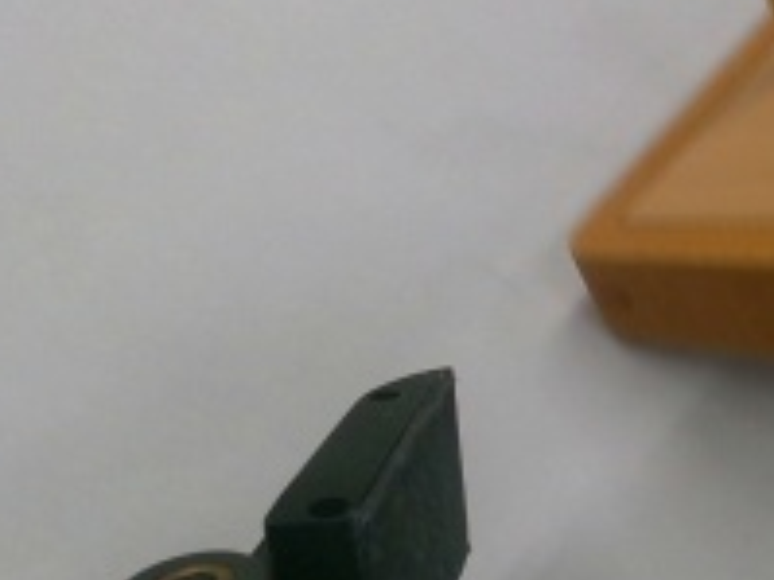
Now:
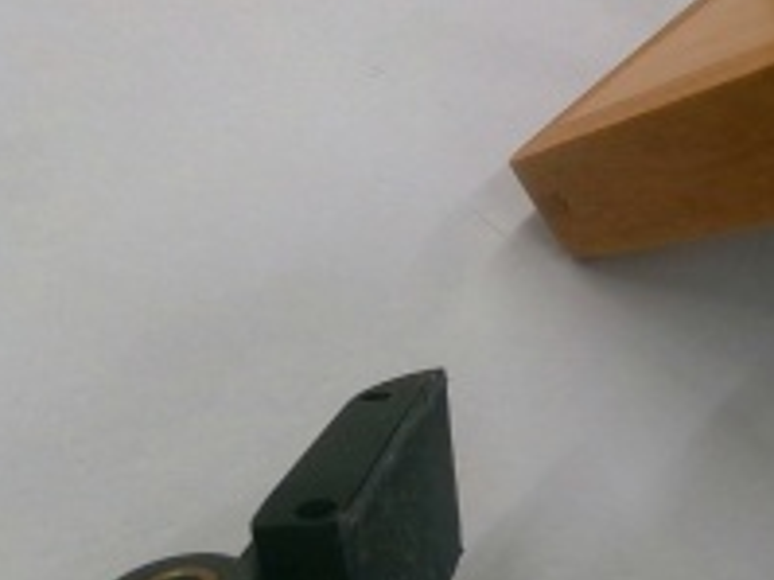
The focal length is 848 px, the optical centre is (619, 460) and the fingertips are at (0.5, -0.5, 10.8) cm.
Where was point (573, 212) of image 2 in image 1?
[633, 305]
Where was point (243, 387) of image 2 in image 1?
[266, 421]
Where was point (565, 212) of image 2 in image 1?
[625, 304]
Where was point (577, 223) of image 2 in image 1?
[634, 312]
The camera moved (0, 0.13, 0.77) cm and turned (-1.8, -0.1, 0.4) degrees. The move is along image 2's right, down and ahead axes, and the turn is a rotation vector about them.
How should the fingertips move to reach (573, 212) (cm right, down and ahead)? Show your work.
Match in image 1: (633, 305)
Lens distortion: too large to triangulate
Depth by eye: about 13.9 cm
Right of the camera = (x - centre x) * depth / focal length = (573 - 619) * 13.9 / 848 = -0.8 cm
Down from the camera = (y - centre y) * depth / focal length = (212 - 460) * 13.9 / 848 = -4.1 cm
Offset = (right, down, depth) - fingertips = (-0.8, -4.1, 13.9) - (0.5, -0.5, 10.8) = (-1.3, -3.6, 3.1) cm
Between the fingers? no
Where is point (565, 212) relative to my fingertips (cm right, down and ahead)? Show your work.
Match in image 1: (625, 304)
Lens distortion: too large to triangulate
Depth by eye: about 14.0 cm
Right of the camera = (x - centre x) * depth / focal length = (565 - 619) * 14.0 / 848 = -0.9 cm
Down from the camera = (y - centre y) * depth / focal length = (212 - 460) * 14.0 / 848 = -4.1 cm
Offset = (right, down, depth) - fingertips = (-0.9, -4.1, 14.0) - (0.5, -0.5, 10.8) = (-1.4, -3.6, 3.2) cm
Between the fingers? no
